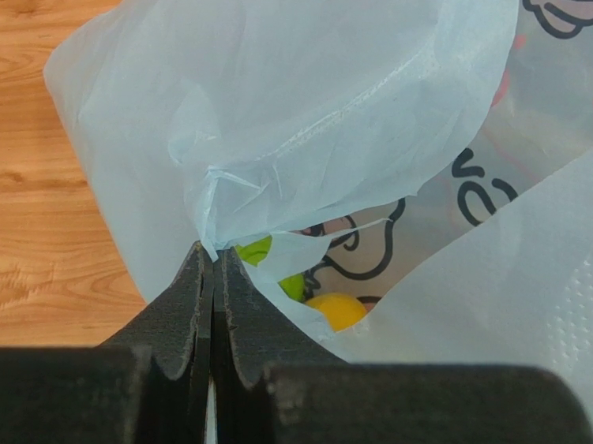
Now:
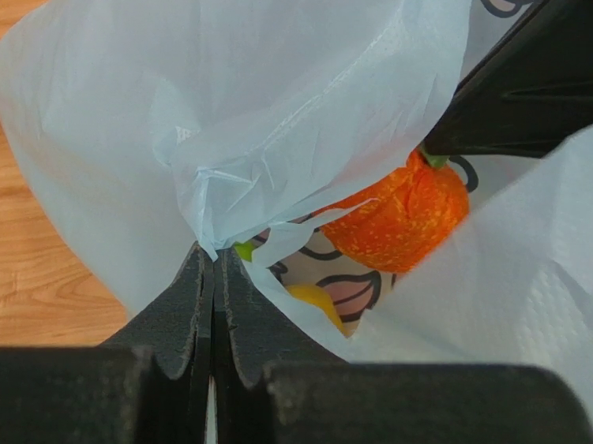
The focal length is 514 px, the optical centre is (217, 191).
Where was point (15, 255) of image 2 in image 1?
[54, 246]
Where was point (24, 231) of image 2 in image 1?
[66, 223]
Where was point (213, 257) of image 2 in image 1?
on the gripper
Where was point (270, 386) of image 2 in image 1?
on the gripper
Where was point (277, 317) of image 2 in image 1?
on the gripper
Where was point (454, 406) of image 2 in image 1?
on the gripper
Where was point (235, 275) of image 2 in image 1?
on the gripper
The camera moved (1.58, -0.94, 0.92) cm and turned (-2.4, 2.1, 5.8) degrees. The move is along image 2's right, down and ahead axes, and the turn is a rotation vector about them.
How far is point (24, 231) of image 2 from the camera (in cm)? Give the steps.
Same point in image 1: (66, 223)
Lens distortion: small
Without the rotation = (66, 223) rotated by (2.4, -2.1, -5.8) degrees = (49, 218)
Disparity in x = 49 − 24 = 25 px
Pixels from centre = 49 − 217 = -168 px
Depth = (focal length × move right − pixels from centre × move ahead) / disparity = (514 × 1.58 − (-168) × 0.92) / 25 = (812.12 − (-154.56)) / 25 = 966.68 / 25 = 38.7 cm
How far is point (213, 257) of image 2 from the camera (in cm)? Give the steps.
Same point in image 1: it moves with the camera, so can't triangulate
Estimated depth ≈ 13.2 cm
